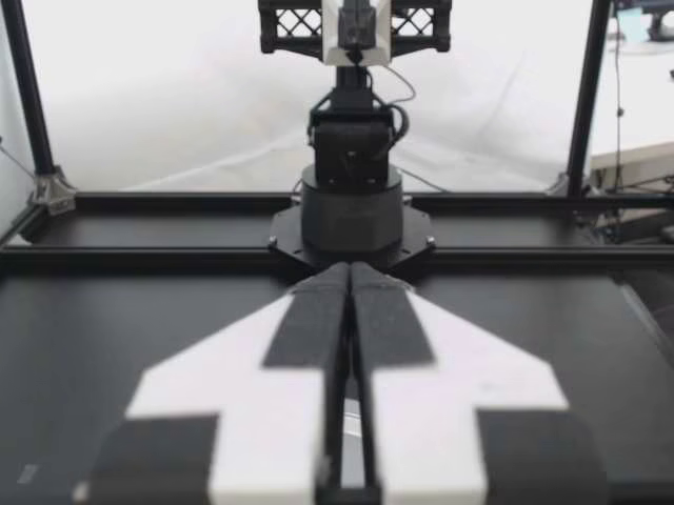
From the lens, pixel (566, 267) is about 78.2 cm away.
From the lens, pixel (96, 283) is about 75.2 cm away.
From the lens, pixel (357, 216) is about 74.7 cm away.
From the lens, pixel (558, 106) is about 98.4 cm away.
